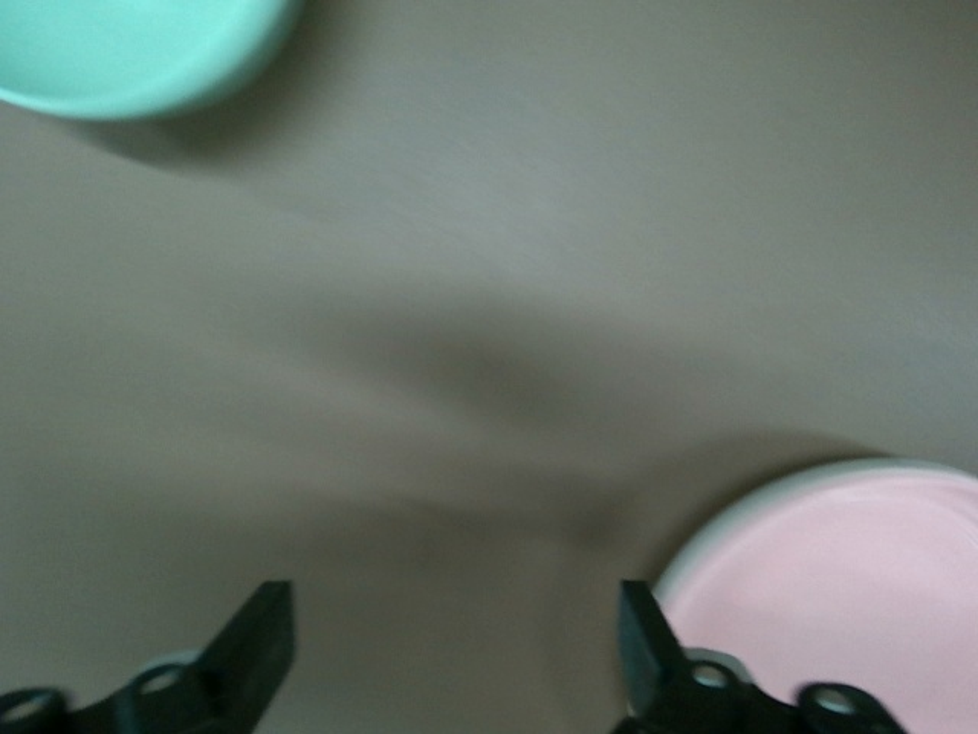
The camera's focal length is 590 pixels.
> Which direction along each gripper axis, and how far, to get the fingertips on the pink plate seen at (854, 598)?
right by 17.1 centimetres, then down by 4.6 centimetres, then forward by 9.3 centimetres
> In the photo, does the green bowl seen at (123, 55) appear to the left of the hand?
yes
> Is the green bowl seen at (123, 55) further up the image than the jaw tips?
yes
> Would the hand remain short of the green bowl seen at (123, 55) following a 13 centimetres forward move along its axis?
no
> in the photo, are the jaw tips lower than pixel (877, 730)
no
